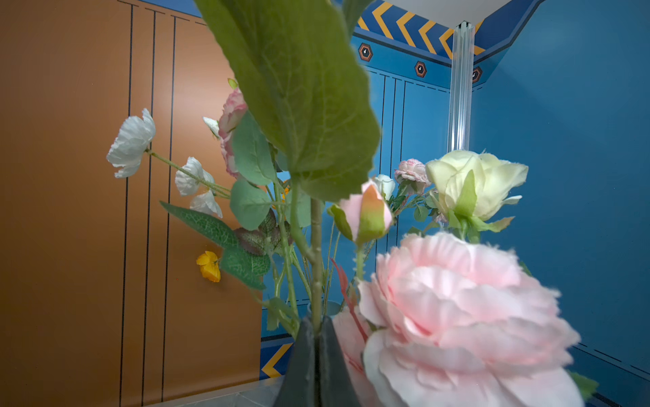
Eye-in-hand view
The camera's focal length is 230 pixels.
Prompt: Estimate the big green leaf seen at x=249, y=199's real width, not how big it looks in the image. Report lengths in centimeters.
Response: 2.6 centimeters

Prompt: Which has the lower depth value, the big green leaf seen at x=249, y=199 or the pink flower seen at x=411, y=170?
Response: The big green leaf

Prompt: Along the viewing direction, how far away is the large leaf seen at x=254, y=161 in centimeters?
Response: 15.2 centimeters

